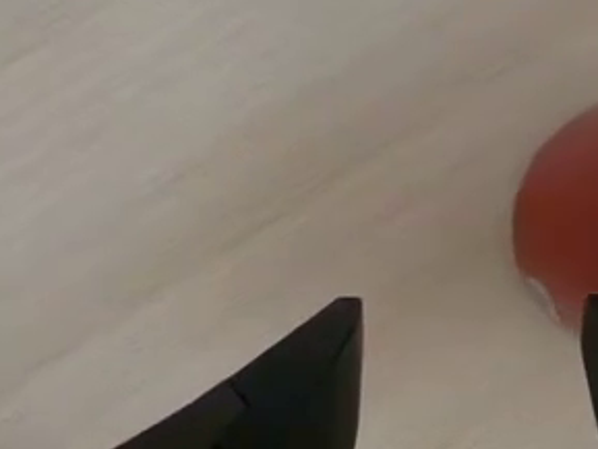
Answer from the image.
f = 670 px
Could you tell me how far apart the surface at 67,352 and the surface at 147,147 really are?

5.4 centimeters

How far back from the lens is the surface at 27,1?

16.7 centimeters

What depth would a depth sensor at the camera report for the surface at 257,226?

17.1 centimeters

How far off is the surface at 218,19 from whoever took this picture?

16.6 centimeters

